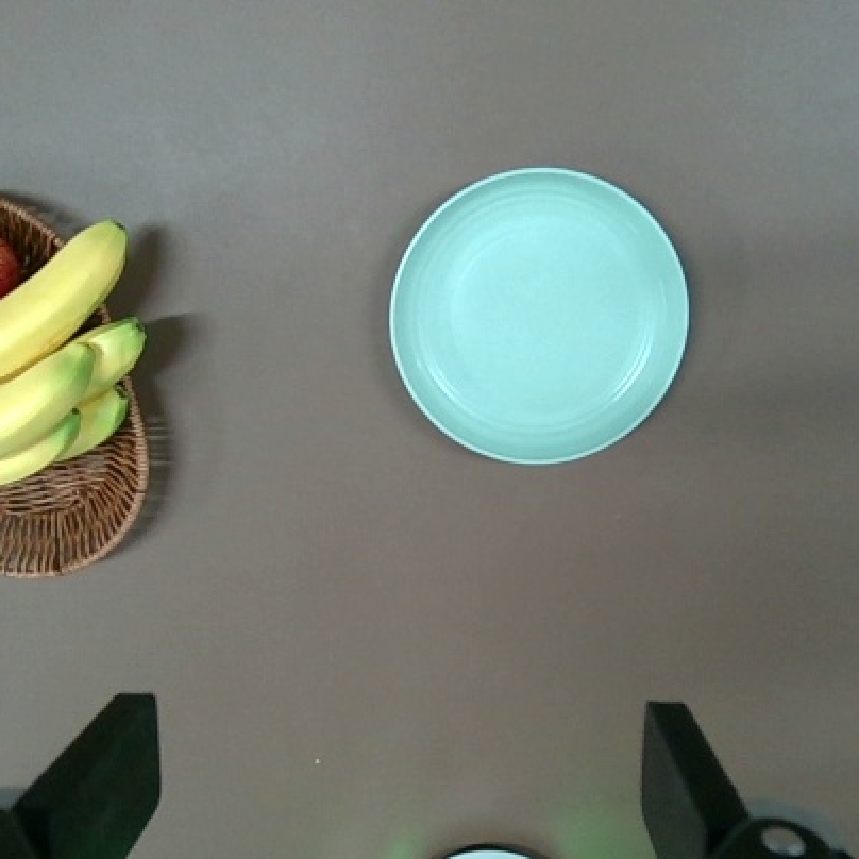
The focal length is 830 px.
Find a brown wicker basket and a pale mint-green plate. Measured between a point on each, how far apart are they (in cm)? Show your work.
Brown wicker basket: at (3, 534), depth ≈ 61.9 cm
Pale mint-green plate: at (541, 315), depth ≈ 57.3 cm
Difference across the image ≈ 43.1 cm
Depth difference = 61.9 − 57.3 = 4.6 cm
Distance = √(difference across the image² + depth difference²) = √(43.1² + 4.6²) = 43.3 cm
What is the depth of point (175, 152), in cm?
55.2
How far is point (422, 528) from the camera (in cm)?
62.6
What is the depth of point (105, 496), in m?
0.611
